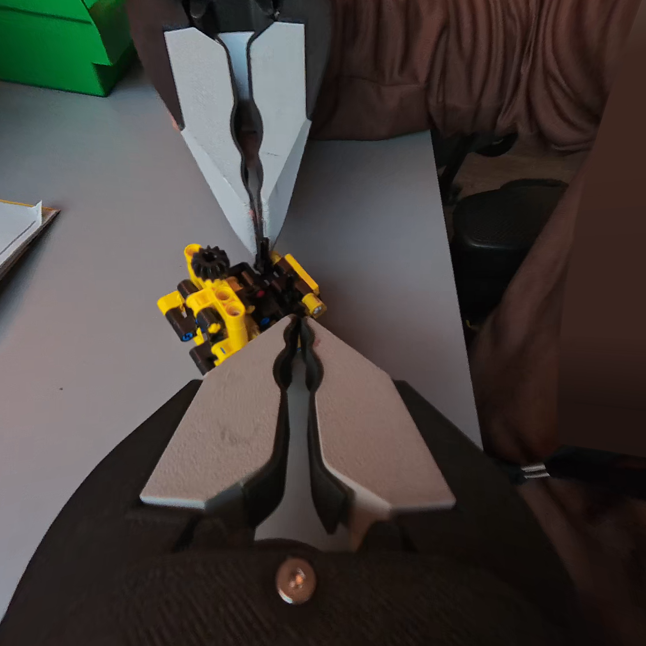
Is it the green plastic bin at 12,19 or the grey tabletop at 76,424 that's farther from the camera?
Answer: the green plastic bin
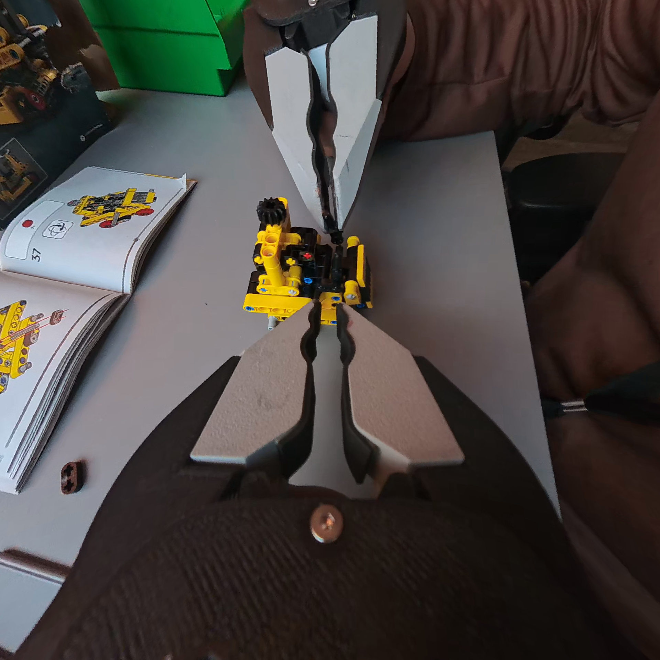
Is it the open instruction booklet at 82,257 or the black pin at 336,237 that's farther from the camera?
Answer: the open instruction booklet
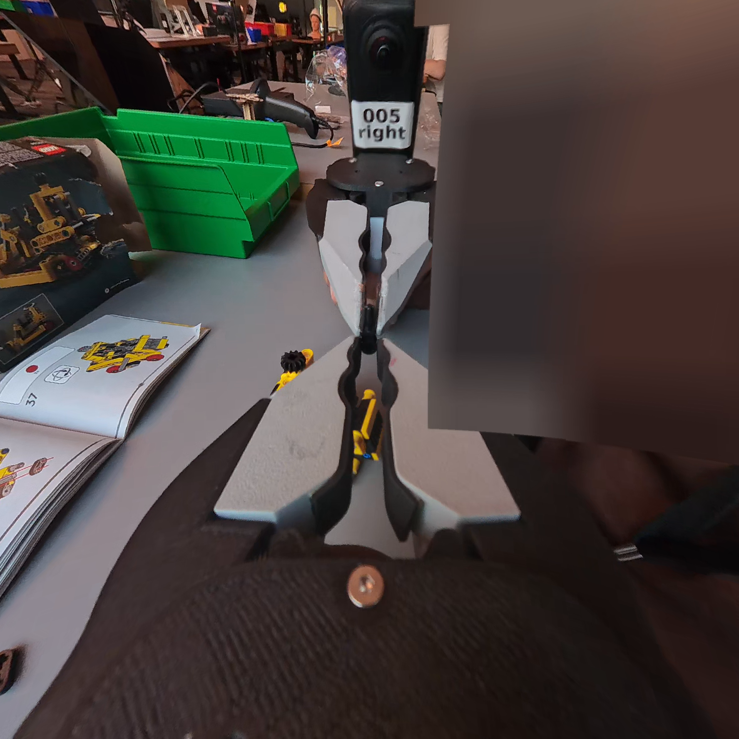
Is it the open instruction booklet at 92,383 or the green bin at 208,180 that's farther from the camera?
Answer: the green bin
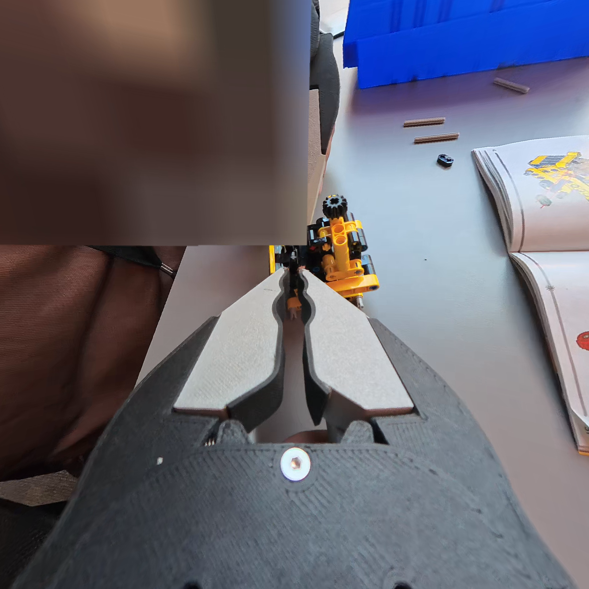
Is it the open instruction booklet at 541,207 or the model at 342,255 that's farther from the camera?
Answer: the open instruction booklet
